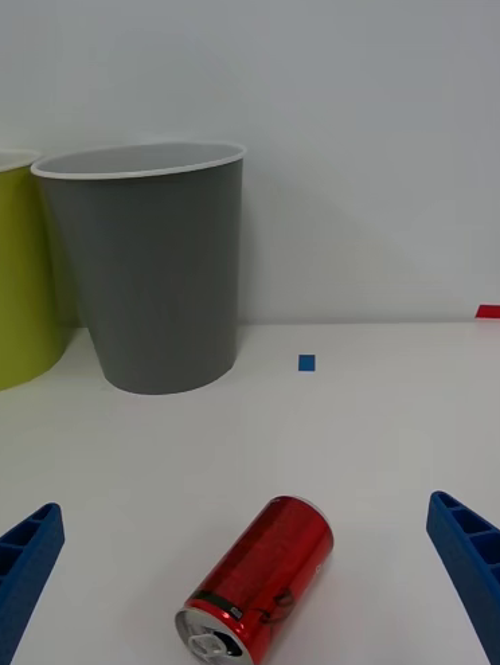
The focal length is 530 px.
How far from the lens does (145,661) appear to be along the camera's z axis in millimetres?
295

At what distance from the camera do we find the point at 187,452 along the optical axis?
1.539 feet

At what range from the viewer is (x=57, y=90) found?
597 mm

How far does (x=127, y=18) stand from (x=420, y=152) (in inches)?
13.52

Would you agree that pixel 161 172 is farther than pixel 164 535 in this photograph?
Yes

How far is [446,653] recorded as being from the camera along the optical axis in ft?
0.965

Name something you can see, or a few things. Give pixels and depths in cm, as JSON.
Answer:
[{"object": "can", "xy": [258, 583], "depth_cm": 28.7}]

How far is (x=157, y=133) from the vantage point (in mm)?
610

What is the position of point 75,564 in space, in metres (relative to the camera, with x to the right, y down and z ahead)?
(-0.122, 0.164, 0.360)

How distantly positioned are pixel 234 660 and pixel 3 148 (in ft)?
1.970

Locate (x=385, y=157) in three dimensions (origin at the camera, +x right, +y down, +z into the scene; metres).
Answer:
(0.152, -0.196, 0.605)

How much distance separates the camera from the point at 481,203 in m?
0.621

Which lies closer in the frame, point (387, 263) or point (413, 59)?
point (413, 59)

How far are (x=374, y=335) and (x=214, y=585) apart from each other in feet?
1.427

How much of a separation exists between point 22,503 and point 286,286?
1.322 feet

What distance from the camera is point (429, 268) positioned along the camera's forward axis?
0.659 metres

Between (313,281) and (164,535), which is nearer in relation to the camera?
(164,535)

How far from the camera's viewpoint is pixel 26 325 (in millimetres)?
568
